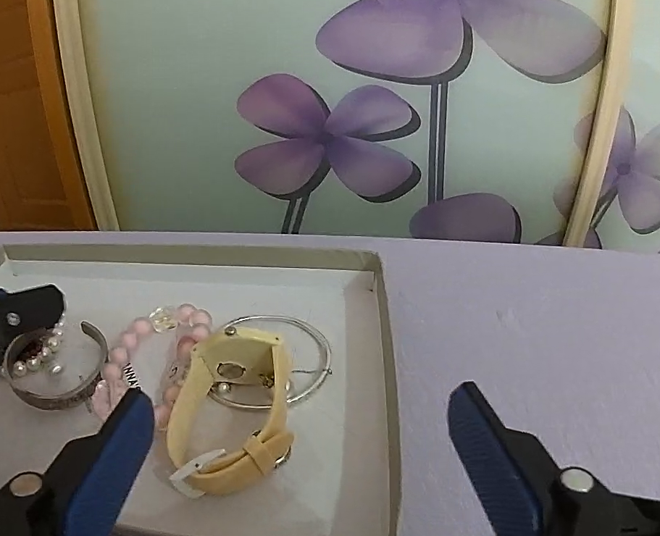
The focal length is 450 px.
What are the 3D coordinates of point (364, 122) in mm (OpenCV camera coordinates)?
(51, -212, 627)

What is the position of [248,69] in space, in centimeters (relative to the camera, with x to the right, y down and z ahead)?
(-11.2, -28.3, 58.3)

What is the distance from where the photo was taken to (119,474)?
82 mm

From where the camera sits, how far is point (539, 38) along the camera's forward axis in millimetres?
531

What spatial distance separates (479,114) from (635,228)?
44.0 cm

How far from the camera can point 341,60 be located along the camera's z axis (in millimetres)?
573

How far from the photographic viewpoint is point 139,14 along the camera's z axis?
1.726 ft

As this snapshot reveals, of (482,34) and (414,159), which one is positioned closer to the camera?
(482,34)

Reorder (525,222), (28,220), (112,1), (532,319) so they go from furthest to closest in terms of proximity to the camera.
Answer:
1. (28,220)
2. (525,222)
3. (112,1)
4. (532,319)

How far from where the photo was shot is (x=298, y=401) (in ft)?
0.73

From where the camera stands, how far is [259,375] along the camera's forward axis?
0.718ft

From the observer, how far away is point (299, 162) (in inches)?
26.28

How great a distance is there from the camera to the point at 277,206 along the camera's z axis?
71.6 cm

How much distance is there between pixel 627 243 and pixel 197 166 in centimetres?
83.0

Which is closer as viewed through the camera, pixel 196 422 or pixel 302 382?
pixel 196 422

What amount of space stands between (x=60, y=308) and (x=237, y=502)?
12.1 cm

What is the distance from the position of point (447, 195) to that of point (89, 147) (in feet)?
1.92

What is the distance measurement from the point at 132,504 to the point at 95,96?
64.1cm

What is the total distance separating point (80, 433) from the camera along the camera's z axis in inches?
7.66

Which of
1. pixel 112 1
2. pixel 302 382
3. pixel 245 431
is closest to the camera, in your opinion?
pixel 245 431

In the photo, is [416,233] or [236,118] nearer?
[236,118]

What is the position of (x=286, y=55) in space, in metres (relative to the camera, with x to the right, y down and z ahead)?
(-0.057, -0.296, 0.571)

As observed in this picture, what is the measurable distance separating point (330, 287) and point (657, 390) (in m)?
0.23
